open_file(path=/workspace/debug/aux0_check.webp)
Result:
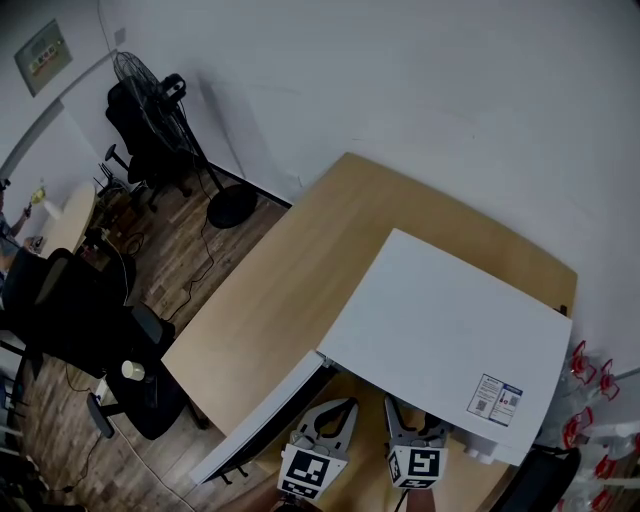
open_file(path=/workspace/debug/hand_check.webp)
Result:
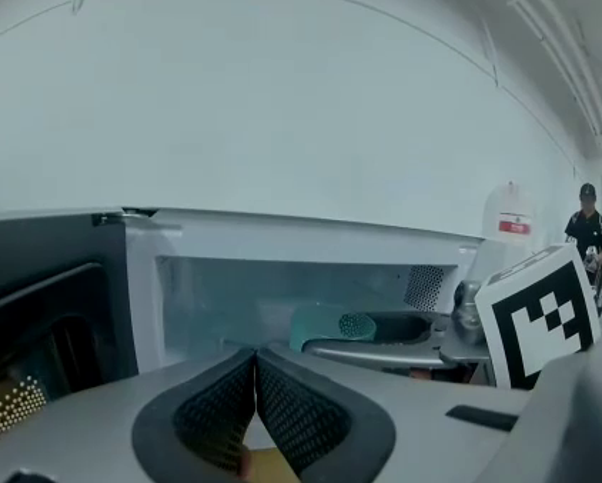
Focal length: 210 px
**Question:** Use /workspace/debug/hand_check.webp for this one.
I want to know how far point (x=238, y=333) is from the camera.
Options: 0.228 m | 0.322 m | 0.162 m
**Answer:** 0.322 m

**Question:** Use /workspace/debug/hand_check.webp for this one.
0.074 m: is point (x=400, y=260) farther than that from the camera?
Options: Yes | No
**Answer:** Yes

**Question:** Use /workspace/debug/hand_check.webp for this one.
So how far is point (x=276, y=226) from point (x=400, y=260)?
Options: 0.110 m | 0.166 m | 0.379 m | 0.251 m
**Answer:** 0.110 m

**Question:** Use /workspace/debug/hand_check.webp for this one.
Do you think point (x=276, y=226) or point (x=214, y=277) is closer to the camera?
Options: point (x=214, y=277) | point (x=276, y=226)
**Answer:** point (x=276, y=226)

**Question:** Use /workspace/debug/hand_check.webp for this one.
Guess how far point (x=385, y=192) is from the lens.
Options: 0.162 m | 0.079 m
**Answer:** 0.162 m

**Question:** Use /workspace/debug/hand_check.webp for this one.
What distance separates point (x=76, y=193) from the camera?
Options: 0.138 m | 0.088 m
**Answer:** 0.088 m

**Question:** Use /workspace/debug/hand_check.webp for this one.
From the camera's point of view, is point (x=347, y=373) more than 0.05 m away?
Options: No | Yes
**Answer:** Yes

